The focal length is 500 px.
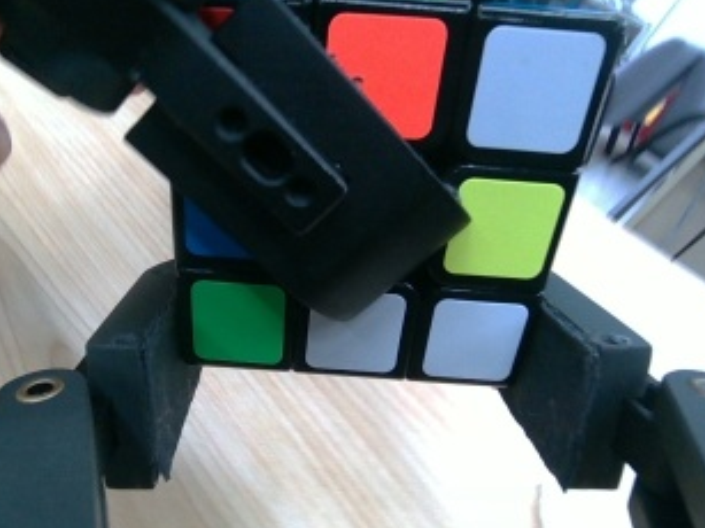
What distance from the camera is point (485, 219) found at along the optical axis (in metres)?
0.075

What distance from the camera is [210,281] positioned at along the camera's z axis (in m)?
0.076

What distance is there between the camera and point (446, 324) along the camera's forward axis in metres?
0.082

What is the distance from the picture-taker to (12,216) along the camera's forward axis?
0.623 feet

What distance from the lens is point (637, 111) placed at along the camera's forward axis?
333.9 centimetres

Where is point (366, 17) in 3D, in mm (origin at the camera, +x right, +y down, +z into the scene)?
(2, -31, 63)

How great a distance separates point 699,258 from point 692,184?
197mm

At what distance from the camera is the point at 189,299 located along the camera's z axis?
0.252 feet

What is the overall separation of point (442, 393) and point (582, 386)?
154 millimetres

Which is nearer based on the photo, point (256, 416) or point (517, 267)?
point (517, 267)

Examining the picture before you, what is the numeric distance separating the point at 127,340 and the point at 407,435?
153mm

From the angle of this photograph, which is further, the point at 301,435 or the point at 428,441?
the point at 428,441

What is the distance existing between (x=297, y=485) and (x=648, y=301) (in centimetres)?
32.4

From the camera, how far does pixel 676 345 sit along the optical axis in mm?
350

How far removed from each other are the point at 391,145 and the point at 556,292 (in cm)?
4.4

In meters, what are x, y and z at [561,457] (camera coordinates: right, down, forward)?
(0.031, 0.029, 0.078)

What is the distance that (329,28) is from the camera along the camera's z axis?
0.062 metres

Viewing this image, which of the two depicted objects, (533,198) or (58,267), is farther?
(58,267)

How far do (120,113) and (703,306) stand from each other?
449 mm

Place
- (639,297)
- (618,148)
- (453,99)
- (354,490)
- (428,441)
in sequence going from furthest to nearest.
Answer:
1. (618,148)
2. (639,297)
3. (428,441)
4. (354,490)
5. (453,99)

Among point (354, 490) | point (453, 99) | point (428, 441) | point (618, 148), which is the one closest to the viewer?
point (453, 99)

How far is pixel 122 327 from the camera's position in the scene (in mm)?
68

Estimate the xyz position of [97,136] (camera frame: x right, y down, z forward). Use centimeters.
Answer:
(-13.6, -6.8, 25.3)
